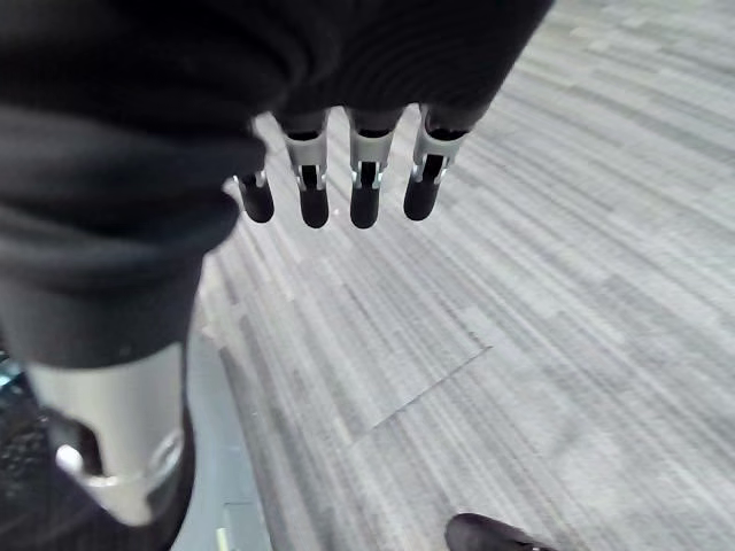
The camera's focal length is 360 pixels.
Need to know if pixel (x=315, y=207) is further from the camera than pixel (x=20, y=328). (yes/no) yes
distance camera pixel (x=83, y=373)
Give it in inches. Tell me briefly. 3.3 inches, roughly.
Which is at less depth: pixel (x=257, y=93) or pixel (x=650, y=428)? Tell me briefly. Should be pixel (x=257, y=93).
Could you estimate how far pixel (x=658, y=304) is from the camera, in inches? Tell me briefly. Looks like 19.3 inches.
Checking: how far is pixel (x=306, y=141) from my camera right now, in inches? Answer in a sentence. It's roughly 5.3 inches from the lens.
